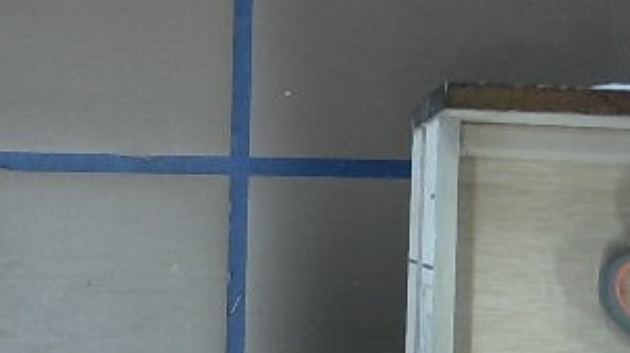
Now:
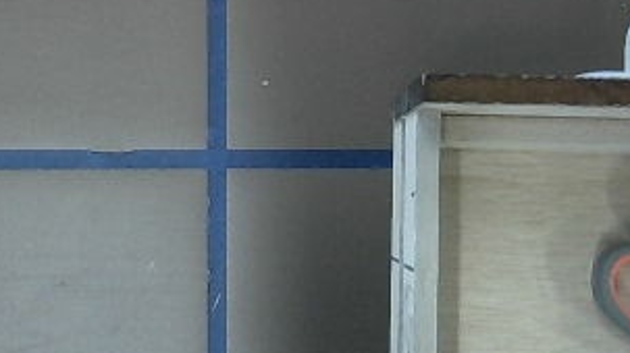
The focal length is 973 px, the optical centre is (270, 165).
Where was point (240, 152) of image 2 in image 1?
[261, 160]
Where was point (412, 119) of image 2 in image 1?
[433, 125]
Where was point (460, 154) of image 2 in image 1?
[476, 162]
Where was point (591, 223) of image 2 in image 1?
[598, 230]
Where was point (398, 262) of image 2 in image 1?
[416, 263]
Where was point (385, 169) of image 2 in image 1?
[401, 178]
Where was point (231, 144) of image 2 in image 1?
[253, 152]
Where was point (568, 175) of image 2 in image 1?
[577, 185]
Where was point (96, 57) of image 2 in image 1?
[126, 66]
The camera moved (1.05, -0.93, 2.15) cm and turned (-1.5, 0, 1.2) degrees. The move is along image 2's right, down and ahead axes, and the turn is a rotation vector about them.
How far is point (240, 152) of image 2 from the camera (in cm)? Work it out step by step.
Match in image 1: (261, 160)
Lens distortion: small
Corrected for the turn = (261, 160) rotated by (1.5, 0, -1.2) degrees = (261, 135)
Parallax in x = 261 - 240 = 21 px
Pixels from centre = 261 - 270 = -9 px
Depth = (focal length * move right - pixels from centre * move ahead) / parallax = (973 * 1.05 - (-9) * 2.15) / 21 = (1021.65 - (-19.35)) / 21 = 1041 / 21 = 49.6 cm
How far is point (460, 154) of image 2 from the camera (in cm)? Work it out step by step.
Match in image 1: (476, 162)
Lens distortion: small
Corrected for the turn = (476, 162) rotated by (1.5, 0, -1.2) degrees = (476, 132)
Parallax in y = 132 - 154 = -22 px
Pixels from centre = 132 - 165 = -33 px
Depth = (focal length * move down - pixels from centre * move ahead) / parallax = (973 * (-0.93) - (-33) * 2.15) / (-22) = (-904.89 - (-70.95)) / (-22) = -833.94 / (-22) = 37.9 cm
